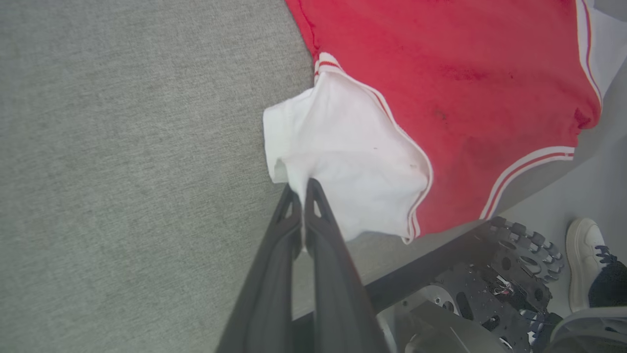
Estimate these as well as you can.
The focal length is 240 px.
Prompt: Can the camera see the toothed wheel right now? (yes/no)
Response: Yes.

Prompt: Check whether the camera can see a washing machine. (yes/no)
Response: No.

